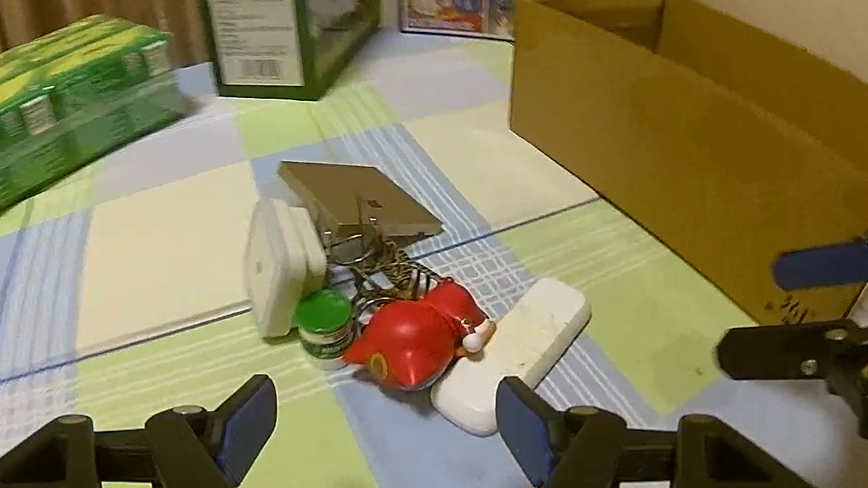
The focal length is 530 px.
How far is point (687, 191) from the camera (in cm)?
30.9
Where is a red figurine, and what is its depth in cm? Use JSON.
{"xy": [413, 339], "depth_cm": 24.9}
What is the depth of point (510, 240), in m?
0.36
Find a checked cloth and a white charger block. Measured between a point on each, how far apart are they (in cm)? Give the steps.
Checked cloth: pixel (133, 246), depth ≈ 36.5 cm
White charger block: pixel (278, 267), depth ≈ 26.5 cm
Difference in the image plane ≈ 13.6 cm
Depth difference = 36.5 − 26.5 = 10.0 cm
Total distance = √(difference in the image plane² + depth difference²) = √(13.6² + 10.0²) = 16.9 cm
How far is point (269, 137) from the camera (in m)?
0.48
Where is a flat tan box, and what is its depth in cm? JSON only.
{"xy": [360, 199], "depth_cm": 34.9}
